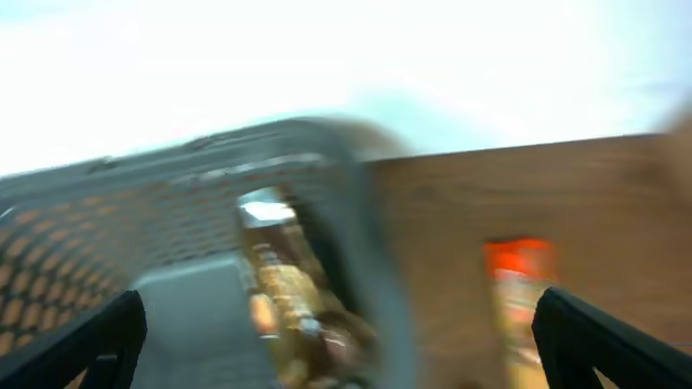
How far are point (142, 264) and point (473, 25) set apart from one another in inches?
23.19

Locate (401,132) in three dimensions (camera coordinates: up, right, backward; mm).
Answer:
(108, 105, -626)

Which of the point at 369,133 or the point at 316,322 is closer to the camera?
the point at 316,322

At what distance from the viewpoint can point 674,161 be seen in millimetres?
641

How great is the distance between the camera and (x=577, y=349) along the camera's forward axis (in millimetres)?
77

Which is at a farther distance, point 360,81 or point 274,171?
point 360,81

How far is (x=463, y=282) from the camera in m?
0.56

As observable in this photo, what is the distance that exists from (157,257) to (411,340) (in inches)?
16.77

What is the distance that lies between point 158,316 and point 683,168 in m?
0.94

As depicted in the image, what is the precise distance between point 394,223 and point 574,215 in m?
0.31

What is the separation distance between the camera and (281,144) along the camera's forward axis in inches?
15.14

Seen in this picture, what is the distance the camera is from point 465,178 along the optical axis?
662mm

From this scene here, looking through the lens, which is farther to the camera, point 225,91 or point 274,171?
point 225,91

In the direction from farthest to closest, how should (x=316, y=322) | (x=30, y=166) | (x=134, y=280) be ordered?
1. (x=30, y=166)
2. (x=134, y=280)
3. (x=316, y=322)

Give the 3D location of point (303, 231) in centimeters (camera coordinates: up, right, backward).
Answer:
(-4.4, -4.5, -39.8)

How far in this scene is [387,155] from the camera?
2.234ft

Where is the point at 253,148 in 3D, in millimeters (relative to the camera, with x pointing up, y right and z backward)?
(49, -98, -387)

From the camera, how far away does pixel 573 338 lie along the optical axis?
7.8cm

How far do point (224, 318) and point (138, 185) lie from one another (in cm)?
24.8

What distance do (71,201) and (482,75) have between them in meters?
0.57

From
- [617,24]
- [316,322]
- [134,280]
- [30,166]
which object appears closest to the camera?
[316,322]

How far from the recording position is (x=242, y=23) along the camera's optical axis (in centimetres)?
42.1

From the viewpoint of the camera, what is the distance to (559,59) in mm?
509
